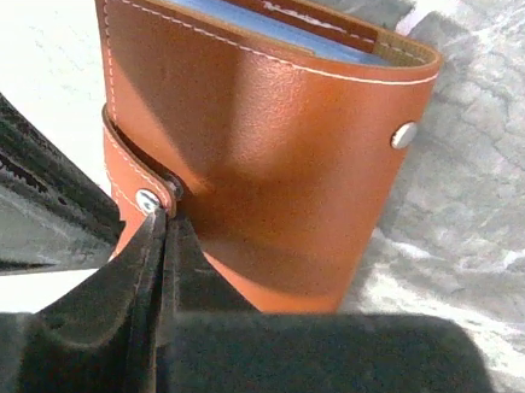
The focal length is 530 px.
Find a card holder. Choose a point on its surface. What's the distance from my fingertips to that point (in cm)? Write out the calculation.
Where the fingertips would meet: pixel (167, 223), depth ~ 14.9 cm
Card holder: pixel (258, 129), depth ~ 11.5 cm
Ahead = object depth - fingertip depth = 11.5 - 14.9 = -3.4 cm
Right of the fingertips ~ 2.1 cm
Down from the fingertips ~ -2.5 cm
Total distance = sqrt(ahead**2 + right**2 + down**2) = sqrt((-3.4)**2 + 2.1**2 + (-2.5)**2) = 4.7 cm
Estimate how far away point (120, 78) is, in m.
0.137
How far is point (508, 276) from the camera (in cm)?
12.0
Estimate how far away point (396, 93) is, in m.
0.099
